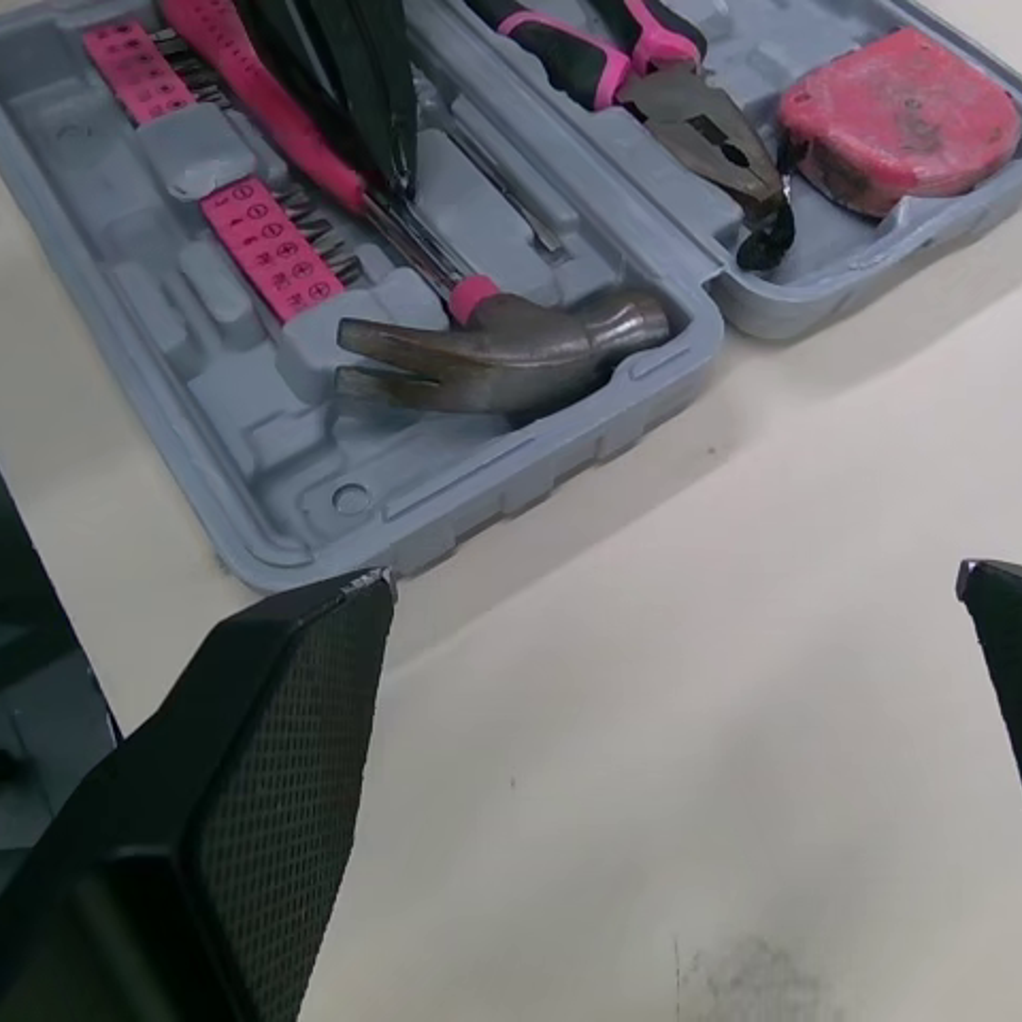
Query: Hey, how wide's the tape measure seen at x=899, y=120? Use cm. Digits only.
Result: 6.1
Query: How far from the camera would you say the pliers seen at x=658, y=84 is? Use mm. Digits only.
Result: 239
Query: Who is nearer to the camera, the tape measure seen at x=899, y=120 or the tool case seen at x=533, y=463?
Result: tool case
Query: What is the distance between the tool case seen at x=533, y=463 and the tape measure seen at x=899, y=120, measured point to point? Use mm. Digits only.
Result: 145
